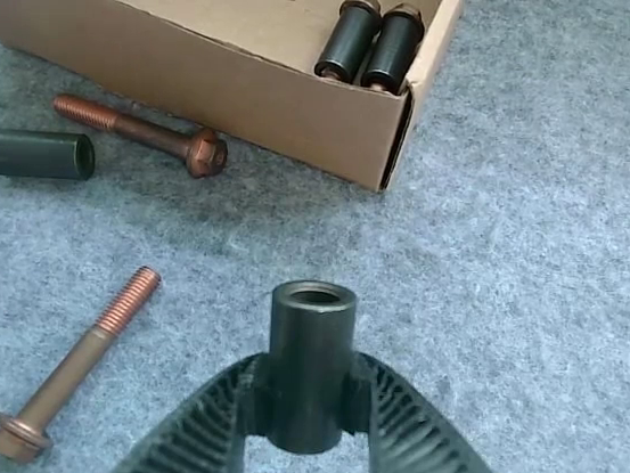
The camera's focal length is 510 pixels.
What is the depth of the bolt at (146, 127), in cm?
21.5
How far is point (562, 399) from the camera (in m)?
0.200
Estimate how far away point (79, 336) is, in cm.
19.5
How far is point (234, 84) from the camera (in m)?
0.186
